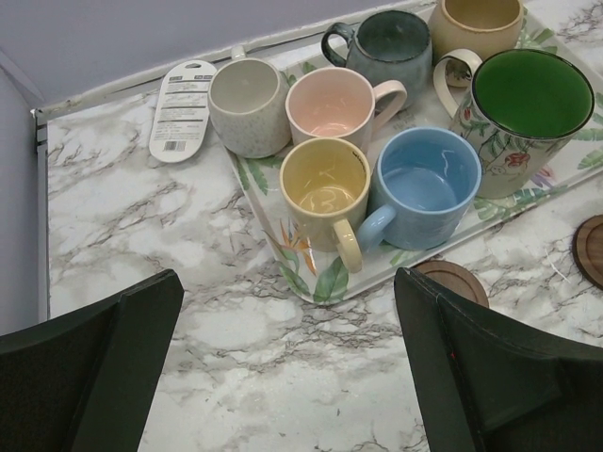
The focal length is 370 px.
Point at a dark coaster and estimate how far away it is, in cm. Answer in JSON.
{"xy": [587, 245], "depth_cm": 37.7}
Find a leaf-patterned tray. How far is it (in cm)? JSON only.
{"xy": [317, 277], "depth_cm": 39.1}
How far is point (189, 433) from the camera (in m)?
0.346
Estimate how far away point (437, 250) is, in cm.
38.4
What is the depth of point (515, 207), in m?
0.395
